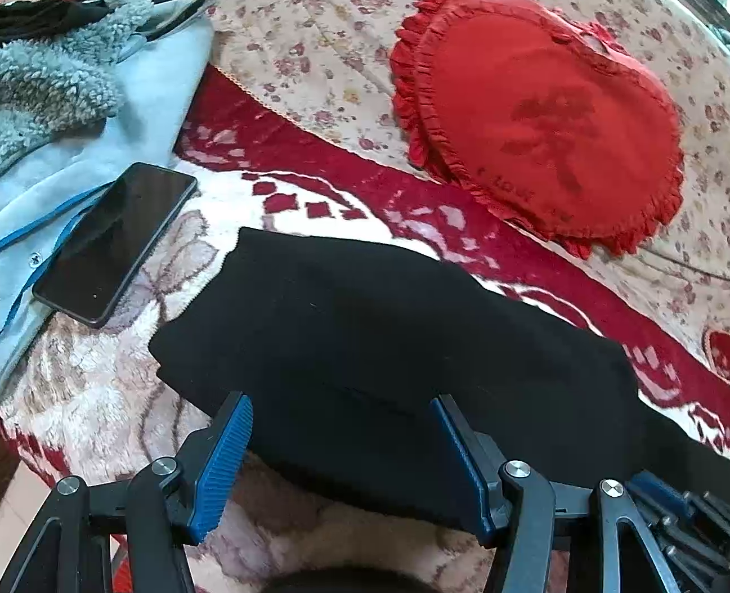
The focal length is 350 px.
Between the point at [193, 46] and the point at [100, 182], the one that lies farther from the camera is the point at [193, 46].
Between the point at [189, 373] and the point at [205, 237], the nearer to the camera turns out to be the point at [189, 373].
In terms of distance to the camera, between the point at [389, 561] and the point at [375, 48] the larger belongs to the point at [375, 48].
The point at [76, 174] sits 20cm from the camera.
